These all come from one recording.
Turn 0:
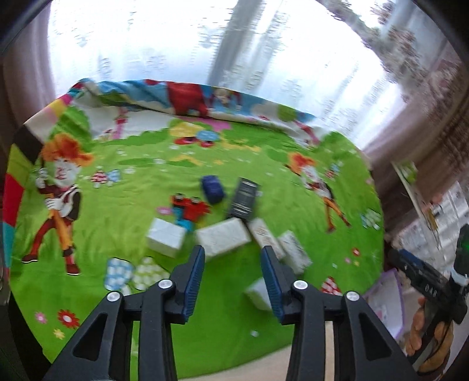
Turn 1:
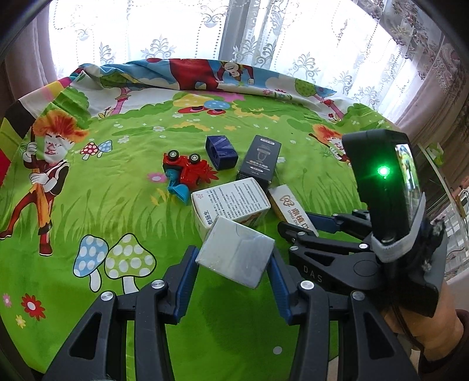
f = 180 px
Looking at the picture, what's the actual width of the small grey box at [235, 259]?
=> 0.040m.
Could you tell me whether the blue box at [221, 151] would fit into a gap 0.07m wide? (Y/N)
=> Y.
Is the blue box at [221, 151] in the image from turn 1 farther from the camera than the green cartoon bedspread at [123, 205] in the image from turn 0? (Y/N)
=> N.
